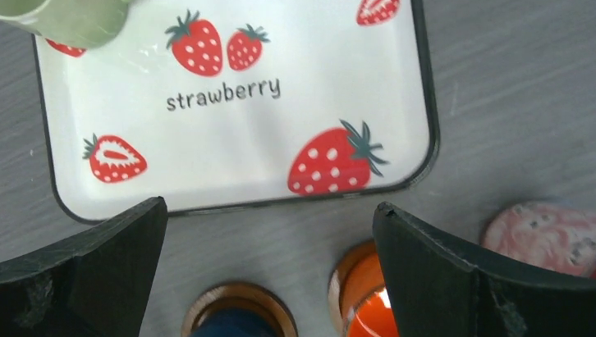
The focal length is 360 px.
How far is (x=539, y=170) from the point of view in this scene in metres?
0.302

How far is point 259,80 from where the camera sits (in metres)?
0.316

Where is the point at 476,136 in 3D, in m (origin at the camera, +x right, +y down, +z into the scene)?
(0.148, -0.027, 0.305)

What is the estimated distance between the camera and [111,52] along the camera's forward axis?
327 mm

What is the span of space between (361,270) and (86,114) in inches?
11.51

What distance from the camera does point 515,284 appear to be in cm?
6.6

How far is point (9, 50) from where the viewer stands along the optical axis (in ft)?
1.115

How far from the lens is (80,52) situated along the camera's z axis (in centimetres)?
32.9

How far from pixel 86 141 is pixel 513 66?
389 mm

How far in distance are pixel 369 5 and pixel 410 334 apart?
27.1cm

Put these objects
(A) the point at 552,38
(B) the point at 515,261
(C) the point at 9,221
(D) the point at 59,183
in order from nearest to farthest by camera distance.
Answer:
(B) the point at 515,261 → (A) the point at 552,38 → (D) the point at 59,183 → (C) the point at 9,221

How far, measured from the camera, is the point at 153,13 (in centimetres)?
32.2

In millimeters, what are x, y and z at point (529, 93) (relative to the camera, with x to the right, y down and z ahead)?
(188, -62, 300)

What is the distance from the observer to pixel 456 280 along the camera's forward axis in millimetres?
85

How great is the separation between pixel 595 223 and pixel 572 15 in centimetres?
17.8

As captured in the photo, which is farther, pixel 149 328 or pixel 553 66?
pixel 149 328

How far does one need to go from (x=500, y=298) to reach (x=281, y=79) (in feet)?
0.890

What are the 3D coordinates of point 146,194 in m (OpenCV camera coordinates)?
(-0.144, 0.025, 0.329)

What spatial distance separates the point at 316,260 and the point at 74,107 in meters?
0.276

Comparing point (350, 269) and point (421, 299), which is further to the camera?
point (350, 269)

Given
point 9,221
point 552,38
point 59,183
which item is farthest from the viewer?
point 9,221

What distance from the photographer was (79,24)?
28.1 cm

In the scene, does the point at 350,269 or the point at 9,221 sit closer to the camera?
the point at 350,269
